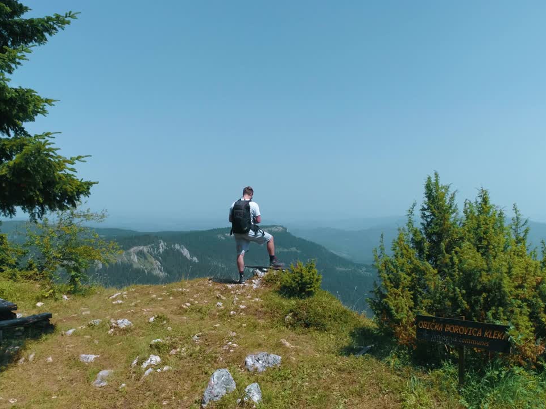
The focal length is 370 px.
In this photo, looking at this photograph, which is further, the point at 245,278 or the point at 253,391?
the point at 245,278

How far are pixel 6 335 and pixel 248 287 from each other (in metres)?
5.89

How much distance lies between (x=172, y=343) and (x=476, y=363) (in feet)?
17.6

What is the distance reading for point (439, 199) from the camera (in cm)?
731

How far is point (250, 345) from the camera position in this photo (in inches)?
278

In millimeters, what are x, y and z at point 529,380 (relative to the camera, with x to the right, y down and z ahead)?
(3429, 2363, 4933)

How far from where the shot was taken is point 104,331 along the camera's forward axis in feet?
27.3

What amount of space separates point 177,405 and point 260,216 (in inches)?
249

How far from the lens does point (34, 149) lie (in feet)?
17.6

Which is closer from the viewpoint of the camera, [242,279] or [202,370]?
[202,370]

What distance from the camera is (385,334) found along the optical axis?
24.3ft

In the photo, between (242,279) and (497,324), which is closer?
(497,324)

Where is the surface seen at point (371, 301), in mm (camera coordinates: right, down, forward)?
(1868, 1847, 7010)

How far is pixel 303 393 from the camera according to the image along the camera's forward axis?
5.35 meters

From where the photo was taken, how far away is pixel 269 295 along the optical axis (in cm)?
1019

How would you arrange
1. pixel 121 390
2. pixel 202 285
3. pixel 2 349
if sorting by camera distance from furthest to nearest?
1. pixel 202 285
2. pixel 2 349
3. pixel 121 390

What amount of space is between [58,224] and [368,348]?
37.3 ft

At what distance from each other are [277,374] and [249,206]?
5658mm

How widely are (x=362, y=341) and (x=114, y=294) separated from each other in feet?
26.1

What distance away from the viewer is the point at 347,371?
5859 millimetres

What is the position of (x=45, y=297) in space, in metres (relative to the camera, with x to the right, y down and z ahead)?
(-6.74, 2.77, 10.86)

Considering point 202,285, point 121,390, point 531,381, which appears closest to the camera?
point 531,381

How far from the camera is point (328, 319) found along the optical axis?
8496 millimetres
